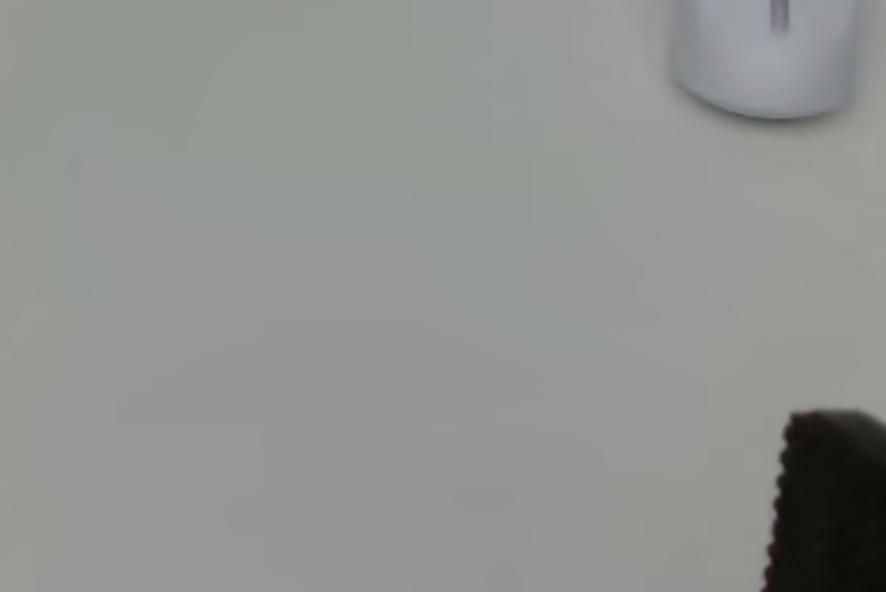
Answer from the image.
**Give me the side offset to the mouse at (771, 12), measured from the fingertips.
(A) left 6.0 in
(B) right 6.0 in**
(B)

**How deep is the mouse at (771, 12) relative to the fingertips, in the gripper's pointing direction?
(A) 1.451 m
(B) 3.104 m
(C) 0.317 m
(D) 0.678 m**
(C)

